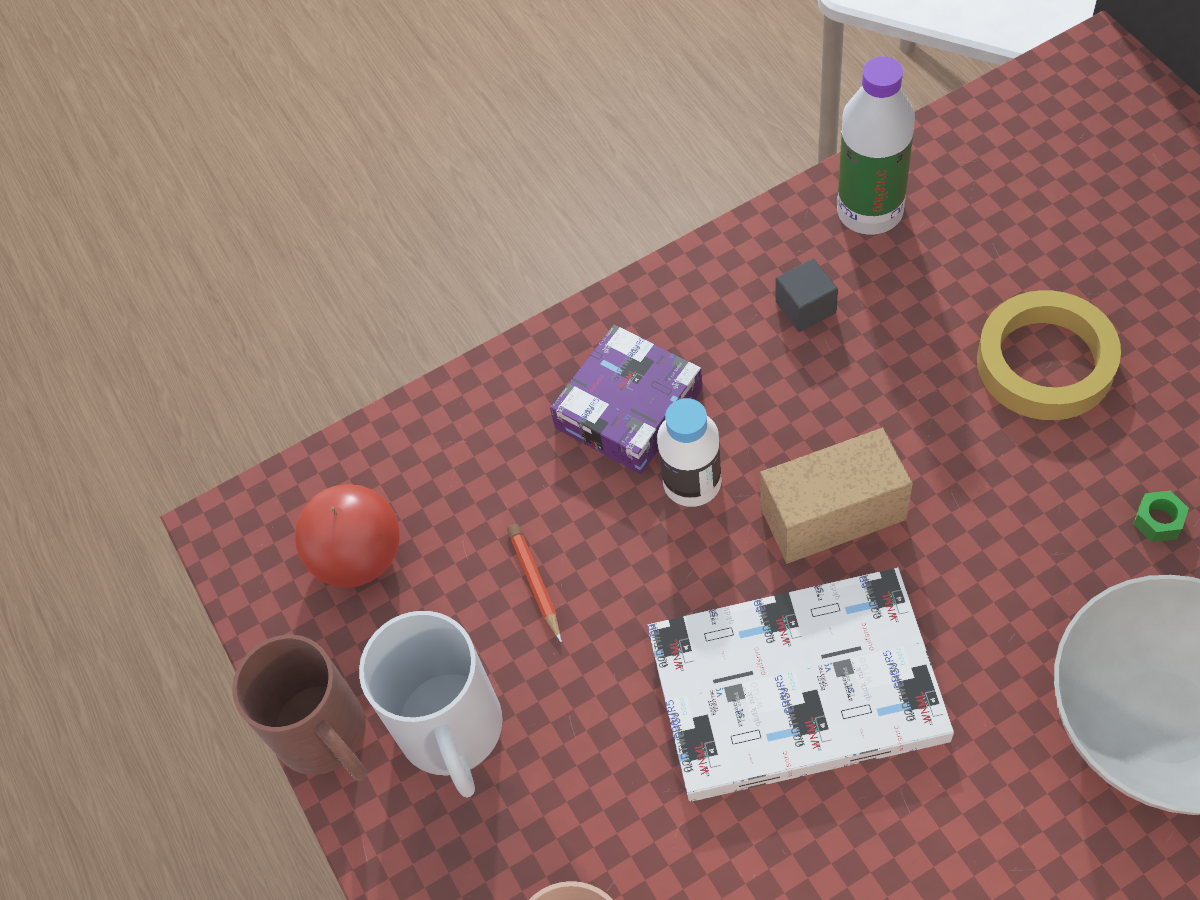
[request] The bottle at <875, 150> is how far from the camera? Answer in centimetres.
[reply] About 118.0 cm
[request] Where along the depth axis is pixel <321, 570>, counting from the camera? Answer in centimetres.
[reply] About 111.2 cm
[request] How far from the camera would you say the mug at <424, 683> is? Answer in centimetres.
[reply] About 110.7 cm
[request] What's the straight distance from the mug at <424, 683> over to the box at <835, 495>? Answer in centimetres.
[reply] About 33.1 cm
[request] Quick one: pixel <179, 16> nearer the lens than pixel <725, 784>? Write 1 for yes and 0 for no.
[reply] 0
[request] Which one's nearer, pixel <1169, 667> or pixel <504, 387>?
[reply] Pixel <1169, 667>
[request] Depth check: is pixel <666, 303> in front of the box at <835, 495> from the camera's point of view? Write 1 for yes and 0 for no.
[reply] 0
